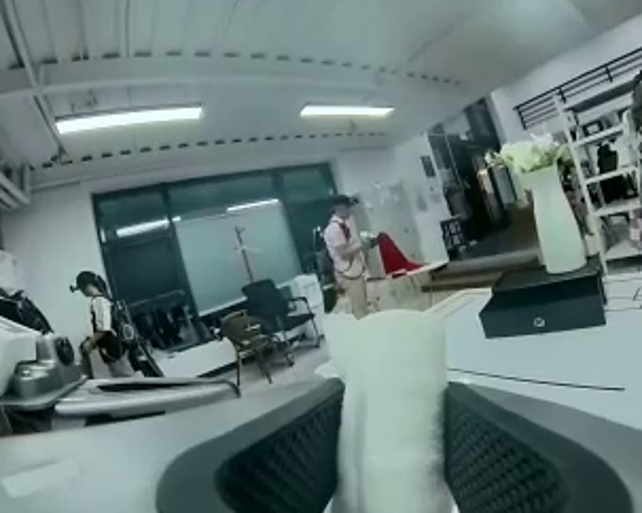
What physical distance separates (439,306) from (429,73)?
3692 mm

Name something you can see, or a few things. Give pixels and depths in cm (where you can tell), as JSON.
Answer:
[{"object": "small white roll", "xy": [390, 444], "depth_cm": 9.0}, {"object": "black box", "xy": [545, 299]}]

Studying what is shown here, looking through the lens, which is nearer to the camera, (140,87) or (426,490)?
(426,490)

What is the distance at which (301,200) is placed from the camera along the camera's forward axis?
197.81 inches

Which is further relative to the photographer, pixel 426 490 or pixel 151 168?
pixel 151 168

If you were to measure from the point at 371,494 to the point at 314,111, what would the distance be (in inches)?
135.31

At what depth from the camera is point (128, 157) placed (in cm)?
386.2

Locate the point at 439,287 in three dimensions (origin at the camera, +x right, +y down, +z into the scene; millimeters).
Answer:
(1742, 479, 4518)

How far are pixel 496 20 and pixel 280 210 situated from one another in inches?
151.04

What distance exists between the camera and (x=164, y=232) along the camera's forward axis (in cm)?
432.1

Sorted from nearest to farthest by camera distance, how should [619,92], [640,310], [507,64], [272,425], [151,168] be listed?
[272,425] → [640,310] → [619,92] → [507,64] → [151,168]

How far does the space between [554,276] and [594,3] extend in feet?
12.955

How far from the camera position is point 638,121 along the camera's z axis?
1020 millimetres

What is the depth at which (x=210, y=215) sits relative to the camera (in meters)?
4.578

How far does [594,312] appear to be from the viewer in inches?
16.41

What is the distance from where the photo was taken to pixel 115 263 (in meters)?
4.039

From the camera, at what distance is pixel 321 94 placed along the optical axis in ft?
11.798

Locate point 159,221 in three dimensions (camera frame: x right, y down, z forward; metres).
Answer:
(-2.205, -0.445, 4.319)
